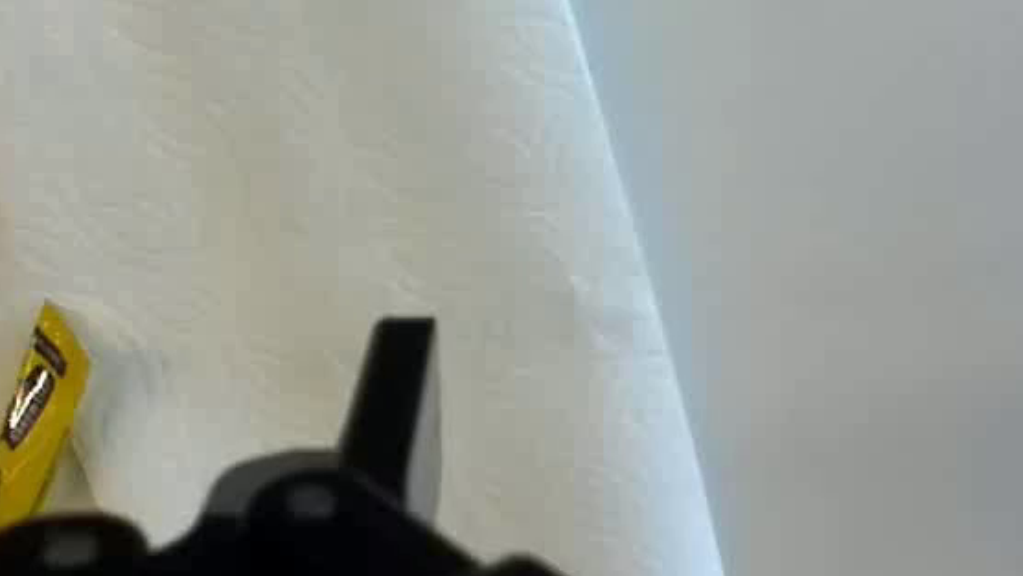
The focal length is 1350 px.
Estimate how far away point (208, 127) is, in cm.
35.2
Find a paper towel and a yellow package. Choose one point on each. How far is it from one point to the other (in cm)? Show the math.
Paper towel: at (238, 52), depth ≈ 34.3 cm
Yellow package: at (41, 411), depth ≈ 37.7 cm
Gap across the image ≈ 11.5 cm
Depth gap = 37.7 - 34.3 = 3.4 cm
Distance = √(gap across the image² + depth gap²) = √(11.5² + 3.4²) = 12.0 cm
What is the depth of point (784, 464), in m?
0.394
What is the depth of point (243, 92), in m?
0.347
